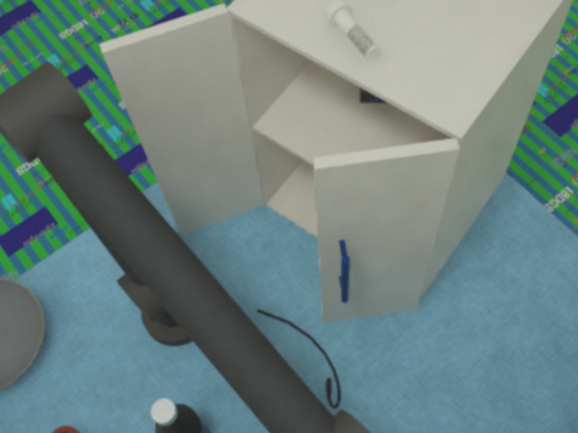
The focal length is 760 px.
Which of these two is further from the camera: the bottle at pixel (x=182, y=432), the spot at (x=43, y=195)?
the spot at (x=43, y=195)
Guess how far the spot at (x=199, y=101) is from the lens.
approximately 3.4 ft
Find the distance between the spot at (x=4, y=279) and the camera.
approximately 4.1 ft
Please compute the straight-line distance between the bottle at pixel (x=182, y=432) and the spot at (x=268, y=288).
approximately 1.1 ft
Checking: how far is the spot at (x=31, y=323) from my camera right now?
approximately 4.1 ft
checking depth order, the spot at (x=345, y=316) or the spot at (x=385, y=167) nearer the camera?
the spot at (x=385, y=167)
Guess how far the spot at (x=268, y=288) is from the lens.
approximately 4.2 ft
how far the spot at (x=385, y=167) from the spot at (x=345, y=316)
approximately 1.5 ft
